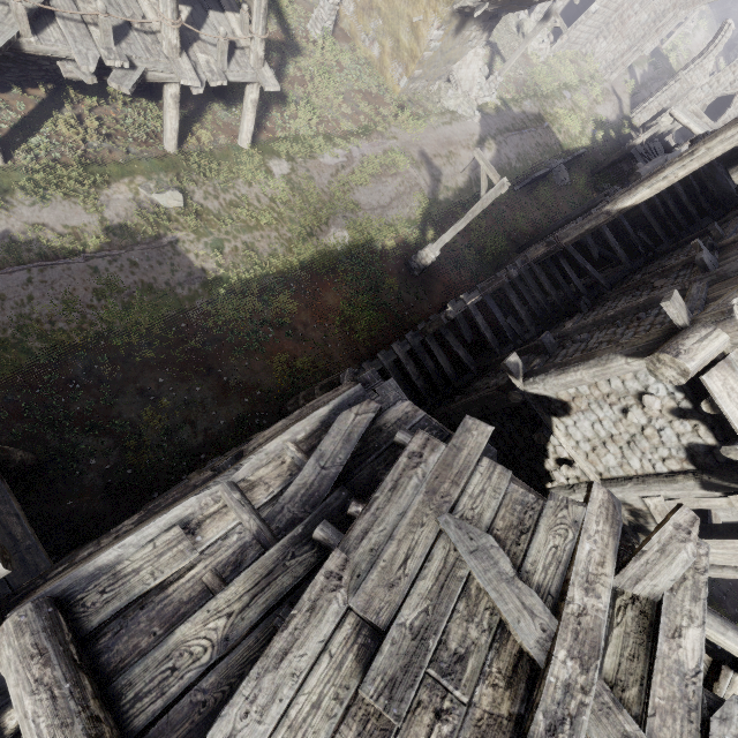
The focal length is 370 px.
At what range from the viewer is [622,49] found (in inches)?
1157

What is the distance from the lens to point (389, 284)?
14102mm

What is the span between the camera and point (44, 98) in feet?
33.9

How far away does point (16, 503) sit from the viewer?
5672mm

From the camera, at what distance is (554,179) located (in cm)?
2291

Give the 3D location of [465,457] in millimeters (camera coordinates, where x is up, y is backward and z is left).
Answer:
(-1035, -4328, -1129)

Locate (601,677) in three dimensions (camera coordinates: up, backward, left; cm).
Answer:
(-258, -309, -195)

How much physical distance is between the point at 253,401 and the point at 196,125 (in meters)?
9.68

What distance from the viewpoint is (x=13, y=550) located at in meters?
5.44

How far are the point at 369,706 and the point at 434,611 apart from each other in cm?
84

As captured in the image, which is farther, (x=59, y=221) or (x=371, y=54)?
(x=371, y=54)

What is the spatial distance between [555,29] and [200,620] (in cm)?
4309

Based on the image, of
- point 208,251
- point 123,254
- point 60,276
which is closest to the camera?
point 60,276

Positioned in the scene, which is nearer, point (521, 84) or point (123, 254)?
point (123, 254)

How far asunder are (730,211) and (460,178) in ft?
35.5

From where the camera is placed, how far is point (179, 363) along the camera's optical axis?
9711mm

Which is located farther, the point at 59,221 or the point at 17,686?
the point at 59,221

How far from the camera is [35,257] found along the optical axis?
28.9 feet

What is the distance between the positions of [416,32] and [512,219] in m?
9.46

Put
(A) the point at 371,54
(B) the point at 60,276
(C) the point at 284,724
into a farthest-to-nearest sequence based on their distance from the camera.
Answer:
1. (A) the point at 371,54
2. (B) the point at 60,276
3. (C) the point at 284,724

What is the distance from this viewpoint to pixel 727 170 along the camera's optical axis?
40.7ft

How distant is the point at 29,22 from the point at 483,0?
15.2 metres

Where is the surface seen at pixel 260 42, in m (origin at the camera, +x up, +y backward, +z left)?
(9.15, -10.33, 3.05)
